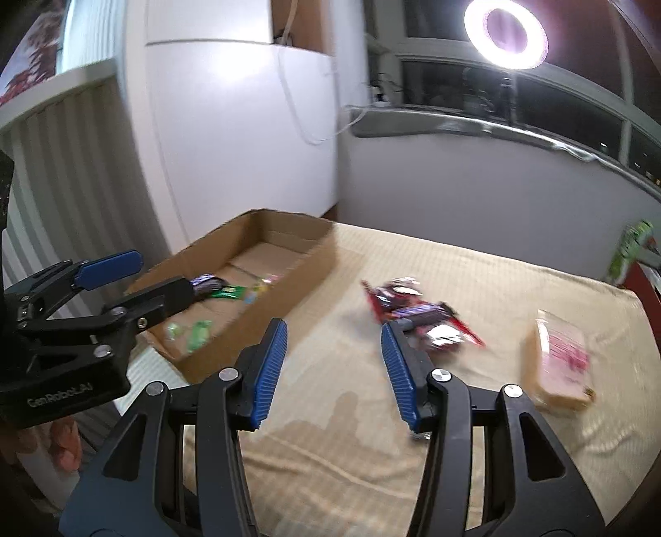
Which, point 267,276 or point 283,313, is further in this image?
point 267,276

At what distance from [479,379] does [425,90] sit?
149.3 cm

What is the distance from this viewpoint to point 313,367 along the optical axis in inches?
9.04

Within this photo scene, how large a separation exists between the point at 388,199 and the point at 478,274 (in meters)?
0.56

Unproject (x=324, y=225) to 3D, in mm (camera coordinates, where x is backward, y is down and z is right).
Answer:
(-341, -49, -9)

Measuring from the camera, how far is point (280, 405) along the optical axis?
0.644 ft

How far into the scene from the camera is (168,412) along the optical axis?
57 millimetres

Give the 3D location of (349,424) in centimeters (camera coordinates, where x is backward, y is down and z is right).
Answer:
(-17.9, 13.4, 1.5)

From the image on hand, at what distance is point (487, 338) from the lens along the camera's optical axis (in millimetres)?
233

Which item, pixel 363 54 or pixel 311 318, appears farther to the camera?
pixel 363 54

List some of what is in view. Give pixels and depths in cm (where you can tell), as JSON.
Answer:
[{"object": "green patterned package", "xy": [630, 248]}, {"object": "dark bar", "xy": [417, 316], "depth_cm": 24.1}]

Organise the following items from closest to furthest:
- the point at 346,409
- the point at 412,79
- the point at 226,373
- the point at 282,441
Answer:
the point at 226,373, the point at 282,441, the point at 346,409, the point at 412,79

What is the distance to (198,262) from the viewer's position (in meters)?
0.33

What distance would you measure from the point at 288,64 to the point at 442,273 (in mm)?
572

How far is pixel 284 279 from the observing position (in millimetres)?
250

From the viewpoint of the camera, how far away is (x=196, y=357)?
17.7 cm

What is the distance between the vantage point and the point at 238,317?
205mm

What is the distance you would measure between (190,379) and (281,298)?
0.409 feet
